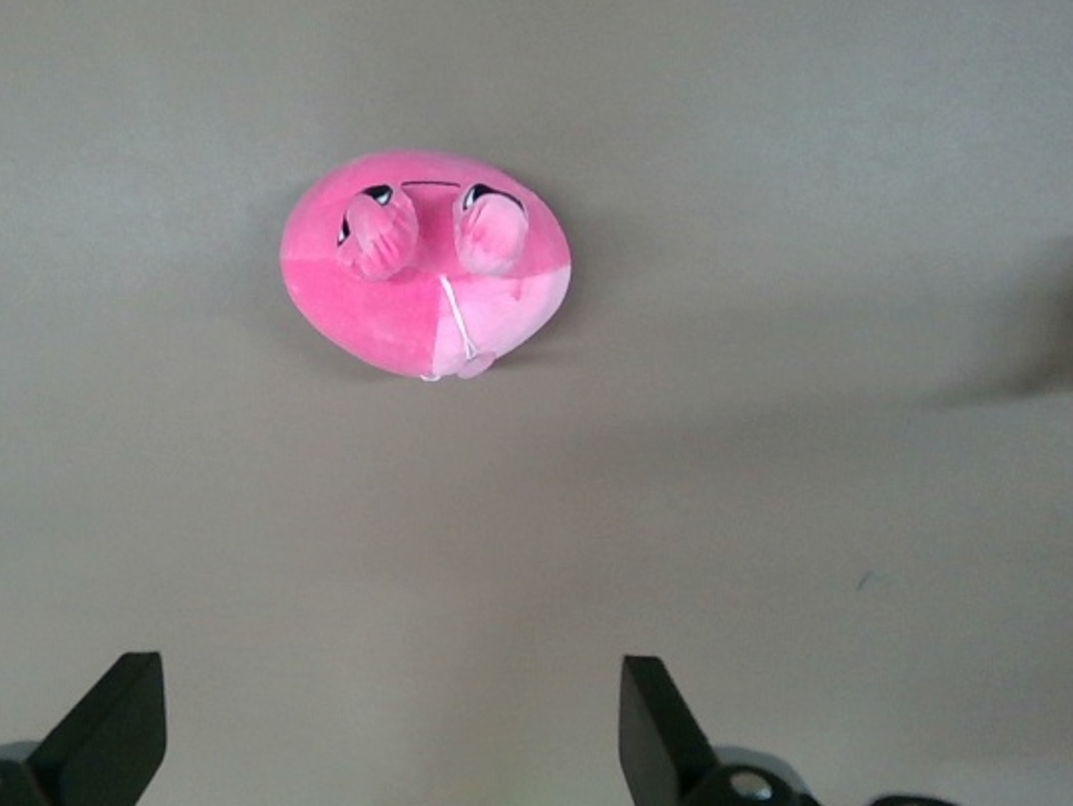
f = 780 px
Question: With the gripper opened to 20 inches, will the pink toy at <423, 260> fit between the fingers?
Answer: yes

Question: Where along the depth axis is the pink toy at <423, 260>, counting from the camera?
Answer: approx. 44.4 centimetres

